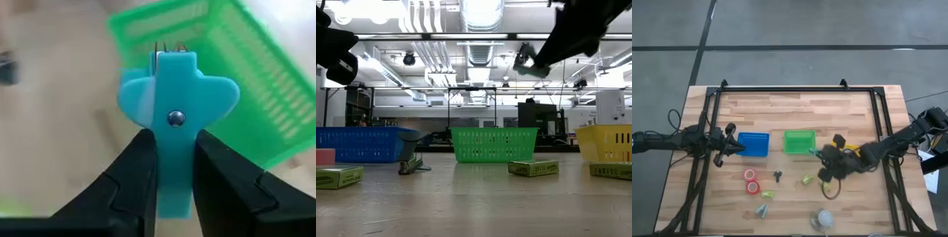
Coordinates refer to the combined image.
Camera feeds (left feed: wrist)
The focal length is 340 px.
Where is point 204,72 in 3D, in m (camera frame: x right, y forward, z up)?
(0.042, 0.310, 0.042)

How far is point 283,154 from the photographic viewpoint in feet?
0.733

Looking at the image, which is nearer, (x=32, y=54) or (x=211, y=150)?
(x=211, y=150)

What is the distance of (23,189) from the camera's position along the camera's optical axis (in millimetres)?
249

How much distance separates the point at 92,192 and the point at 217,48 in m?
0.271

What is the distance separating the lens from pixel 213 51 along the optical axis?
1.046ft

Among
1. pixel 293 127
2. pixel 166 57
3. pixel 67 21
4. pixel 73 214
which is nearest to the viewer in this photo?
pixel 73 214

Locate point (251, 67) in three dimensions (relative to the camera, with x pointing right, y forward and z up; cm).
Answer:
(7.9, 29.0, 4.3)

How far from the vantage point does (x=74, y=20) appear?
32.4 cm

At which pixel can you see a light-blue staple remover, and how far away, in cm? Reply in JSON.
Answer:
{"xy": [176, 102], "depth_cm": 9.4}

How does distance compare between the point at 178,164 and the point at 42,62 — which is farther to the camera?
the point at 42,62

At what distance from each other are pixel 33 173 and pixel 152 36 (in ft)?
0.480

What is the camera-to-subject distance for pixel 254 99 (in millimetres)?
298

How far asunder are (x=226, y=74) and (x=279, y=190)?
0.250 meters

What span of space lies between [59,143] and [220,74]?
0.498 feet

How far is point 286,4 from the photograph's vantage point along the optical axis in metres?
0.364

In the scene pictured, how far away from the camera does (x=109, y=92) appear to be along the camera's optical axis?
0.292 metres

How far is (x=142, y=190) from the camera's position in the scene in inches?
2.71
